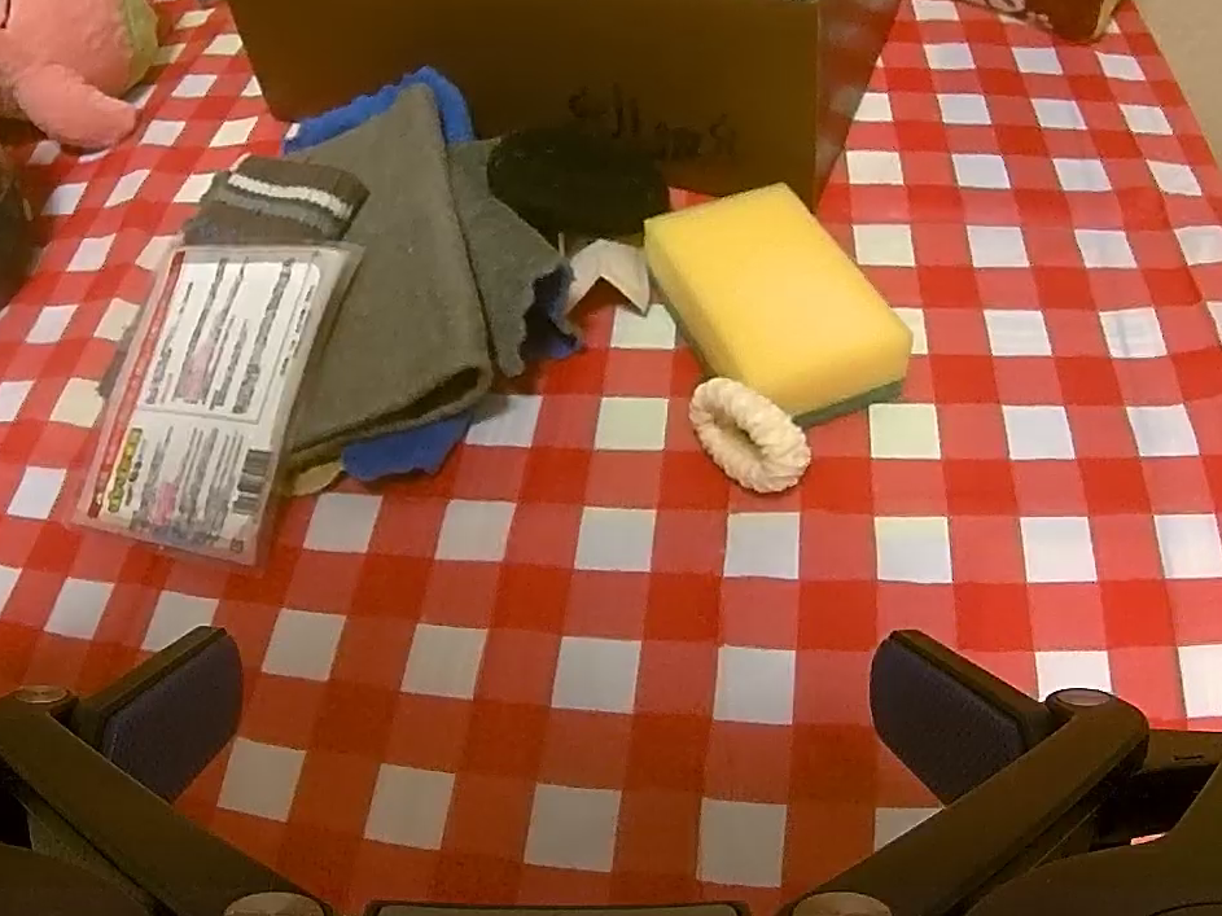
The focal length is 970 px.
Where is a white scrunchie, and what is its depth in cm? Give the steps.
Pixel: (741, 429)
Opposite edges: (699, 386), (796, 483)
Size in the image = √((796 - 699)² + (483 - 386)²) = 137 px
Physical size ≈ 5.0 cm
Distance from the camera = focal length × physical size / size in the image = 970 × 5.0 / 137 = 35.4 cm
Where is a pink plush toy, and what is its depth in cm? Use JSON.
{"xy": [43, 20], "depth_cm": 52.6}
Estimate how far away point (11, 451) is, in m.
0.43
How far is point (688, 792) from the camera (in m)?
0.29
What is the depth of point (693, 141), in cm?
44.2
